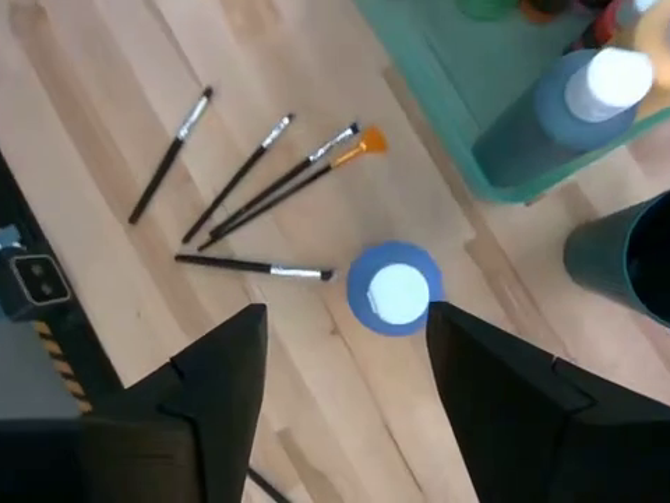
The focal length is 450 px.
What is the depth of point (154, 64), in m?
0.387
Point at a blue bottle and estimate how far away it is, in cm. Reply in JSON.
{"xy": [575, 111], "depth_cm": 21.2}
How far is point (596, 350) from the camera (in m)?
0.347
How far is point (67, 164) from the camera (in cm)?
39.5
